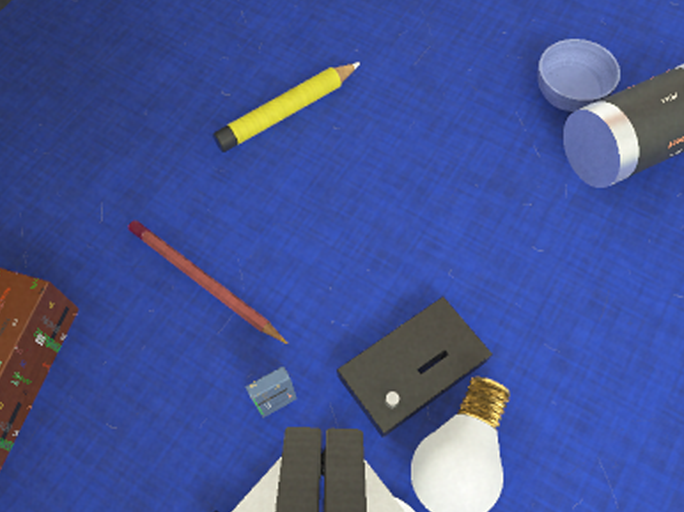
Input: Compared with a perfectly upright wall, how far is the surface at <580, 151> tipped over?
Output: 0 deg
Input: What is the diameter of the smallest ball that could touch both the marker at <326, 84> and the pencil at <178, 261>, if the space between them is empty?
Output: 8 cm
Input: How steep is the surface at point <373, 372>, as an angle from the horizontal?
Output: 0 deg
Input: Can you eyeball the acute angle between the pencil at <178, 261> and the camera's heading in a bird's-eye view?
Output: 51 deg
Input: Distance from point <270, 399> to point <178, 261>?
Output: 13 cm
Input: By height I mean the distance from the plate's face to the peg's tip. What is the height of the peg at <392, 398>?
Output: 1 cm
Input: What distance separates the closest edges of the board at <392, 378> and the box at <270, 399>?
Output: 3 cm
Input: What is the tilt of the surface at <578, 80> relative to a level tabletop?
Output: 0 deg
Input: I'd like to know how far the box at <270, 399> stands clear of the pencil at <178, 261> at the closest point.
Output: 3 cm
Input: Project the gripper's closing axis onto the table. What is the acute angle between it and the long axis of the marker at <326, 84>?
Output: 37 deg
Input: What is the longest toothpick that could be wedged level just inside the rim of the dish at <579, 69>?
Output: 6 cm
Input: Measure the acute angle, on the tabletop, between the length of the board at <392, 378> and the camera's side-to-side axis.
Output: 36 deg
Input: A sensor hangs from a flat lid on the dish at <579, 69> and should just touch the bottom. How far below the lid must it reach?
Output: 2 cm
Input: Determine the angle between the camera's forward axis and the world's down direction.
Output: 27 deg
